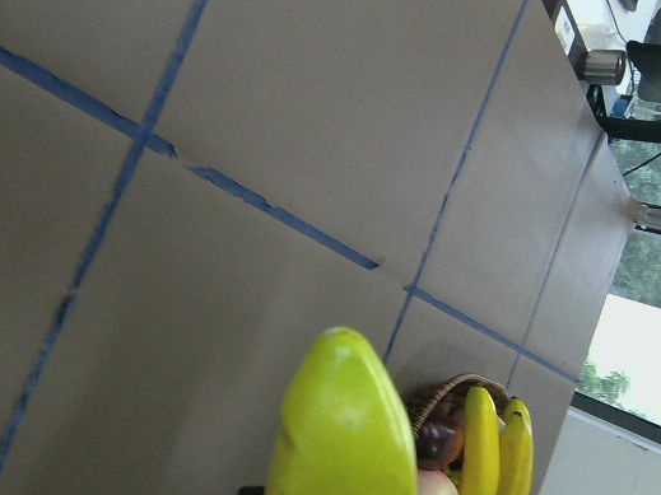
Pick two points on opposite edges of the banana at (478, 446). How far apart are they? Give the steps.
Actual size ~ 3.9 cm
Endpoints: (465, 446), (498, 446)
Size in pixels = 498 - 465 = 33 px
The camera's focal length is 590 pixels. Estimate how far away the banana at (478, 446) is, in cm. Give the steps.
Distance = focal length * actual size / size in pixels = 590 * 3.9 / 33 = 69.7 cm
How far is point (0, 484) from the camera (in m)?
0.358
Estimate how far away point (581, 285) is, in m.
1.126
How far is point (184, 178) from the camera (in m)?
0.408
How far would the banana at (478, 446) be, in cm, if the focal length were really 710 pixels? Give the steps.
Distance = focal length * actual size / size in pixels = 710 * 3.9 / 33 = 83.9 cm
